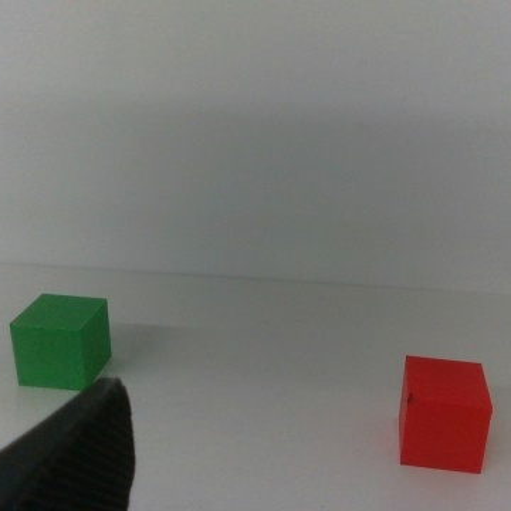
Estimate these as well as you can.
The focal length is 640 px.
Input: If the green cube located at (x=60, y=328) drifted to the right in the image, would it gain clearance from the red cube located at (x=444, y=406)?
Output: no
Input: If someone pokes the right side of the red cube located at (x=444, y=406) from the camera's perspective, does it slide farther or closer with respect to the green cube located at (x=60, y=328)?
Output: closer
Input: Cutting away the image from the bottom up, is the red cube located at (x=444, y=406) gone before the green cube located at (x=60, y=328)?
Output: yes
